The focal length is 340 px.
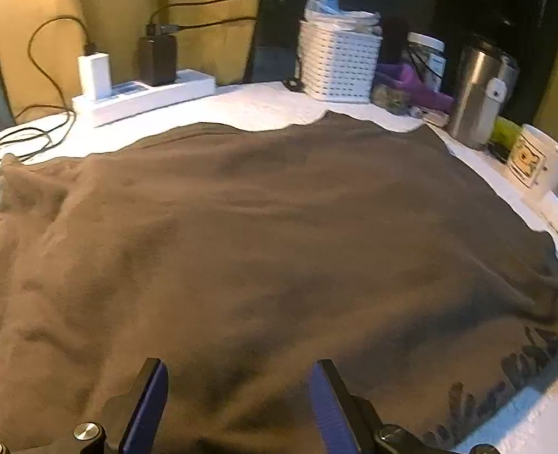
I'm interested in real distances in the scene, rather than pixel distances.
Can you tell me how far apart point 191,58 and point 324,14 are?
0.204 metres

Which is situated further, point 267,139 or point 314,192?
point 267,139

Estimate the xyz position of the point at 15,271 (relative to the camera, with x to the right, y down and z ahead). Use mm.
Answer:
(-169, 22, 167)

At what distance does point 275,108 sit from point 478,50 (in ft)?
1.013

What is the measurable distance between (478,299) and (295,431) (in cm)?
15.7

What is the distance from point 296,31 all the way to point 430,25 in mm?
277

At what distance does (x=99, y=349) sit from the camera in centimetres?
13.8

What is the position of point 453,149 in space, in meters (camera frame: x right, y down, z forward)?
(0.249, -0.118, 0.428)

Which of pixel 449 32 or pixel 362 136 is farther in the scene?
pixel 449 32

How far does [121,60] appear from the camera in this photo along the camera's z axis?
38.4 centimetres

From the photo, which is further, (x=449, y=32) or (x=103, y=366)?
(x=449, y=32)

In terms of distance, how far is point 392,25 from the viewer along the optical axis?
501 mm

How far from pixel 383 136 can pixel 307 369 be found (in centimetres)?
29.7

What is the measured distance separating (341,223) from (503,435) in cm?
17.7

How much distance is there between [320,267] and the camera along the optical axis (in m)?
0.200

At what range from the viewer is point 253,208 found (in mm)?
229

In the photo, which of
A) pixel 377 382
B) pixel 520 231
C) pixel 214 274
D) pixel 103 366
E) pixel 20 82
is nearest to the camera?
pixel 103 366

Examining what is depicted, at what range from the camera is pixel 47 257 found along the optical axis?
0.174 meters

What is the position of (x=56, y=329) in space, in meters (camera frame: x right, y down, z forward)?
(-0.114, 0.050, 0.140)

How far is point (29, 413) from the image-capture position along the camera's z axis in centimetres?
10.3

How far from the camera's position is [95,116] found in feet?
1.120

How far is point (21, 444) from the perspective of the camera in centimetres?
8.9

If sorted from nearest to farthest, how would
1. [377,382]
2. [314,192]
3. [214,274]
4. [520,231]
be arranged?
[377,382] < [214,274] < [314,192] < [520,231]
